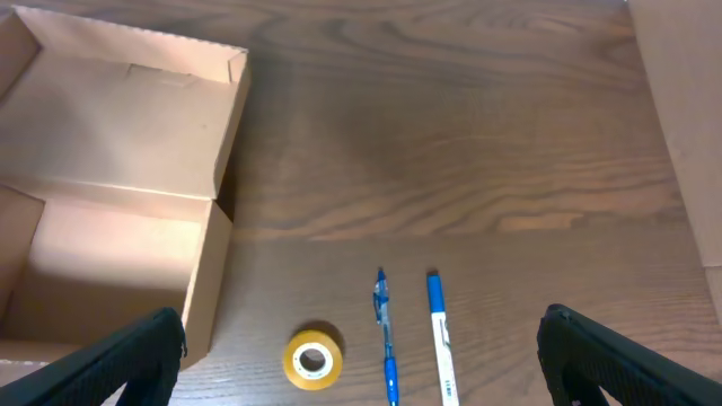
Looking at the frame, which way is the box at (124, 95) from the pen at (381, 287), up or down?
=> up
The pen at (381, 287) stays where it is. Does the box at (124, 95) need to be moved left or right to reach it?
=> right
